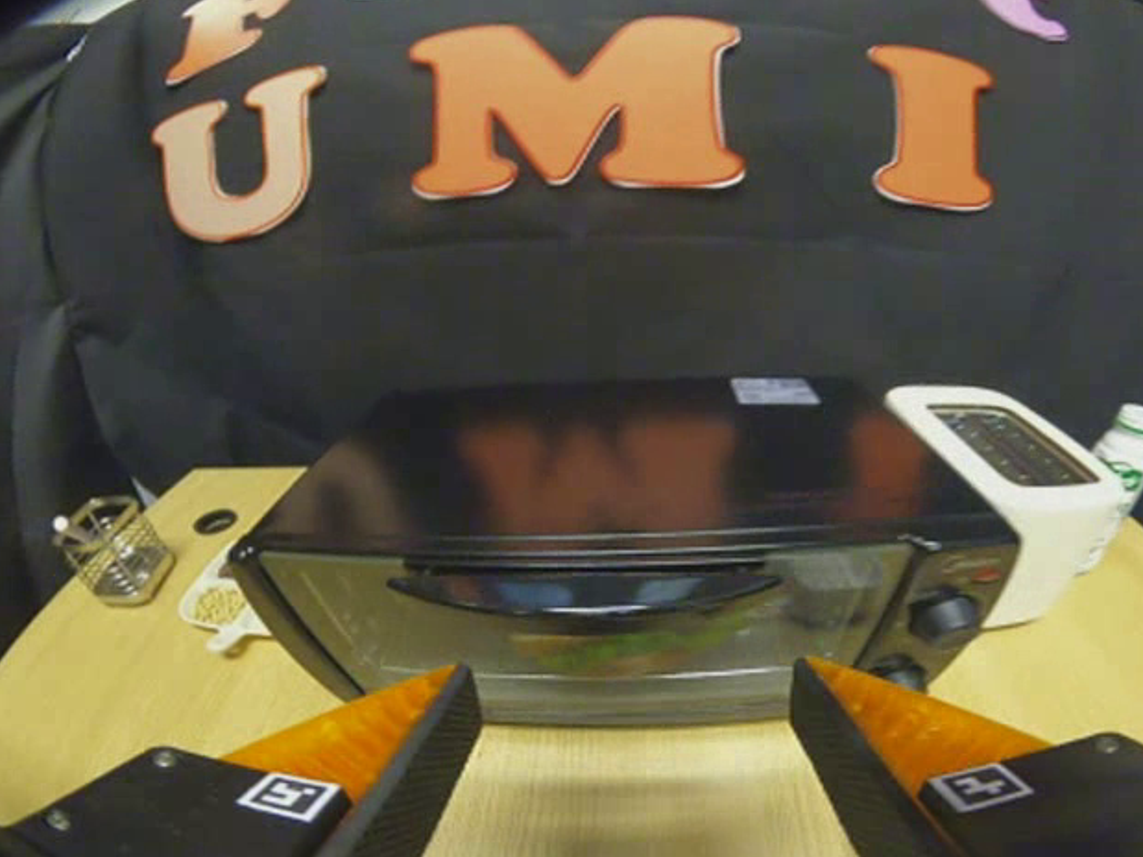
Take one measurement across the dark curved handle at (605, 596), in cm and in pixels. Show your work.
Actual span: about 14.5 cm
Endpoints: (414, 598), (759, 595)
Span in the image = sqrt((759 - 414)^2 + (598 - 595)^2) = 345 px
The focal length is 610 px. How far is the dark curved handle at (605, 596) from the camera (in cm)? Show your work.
Distance from the camera = focal length * actual span / span in the image = 610 * 14.5 / 345 = 25.6 cm
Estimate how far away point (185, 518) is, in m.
0.602
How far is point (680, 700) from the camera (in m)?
0.318
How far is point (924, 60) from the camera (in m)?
0.483
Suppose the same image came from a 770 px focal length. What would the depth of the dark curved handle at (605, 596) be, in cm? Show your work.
Distance from the camera = focal length * actual span / span in the image = 770 * 14.5 / 345 = 32.4 cm
